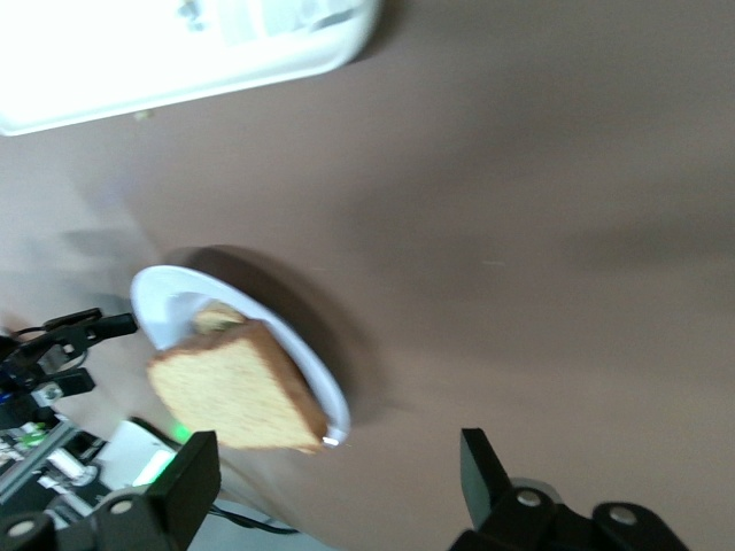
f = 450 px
> What direction, left or right, puts the gripper in line with the bread slice at pixel (231,381)?
left
> the plate at pixel (167,293) less than 0.38 m from the end effector fingertips
Return a boolean.
True
> How far forward, along the gripper's axis, is the bread slice at pixel (231,381) from the tips of the jaws, in metres? No need to be exact.
0.18
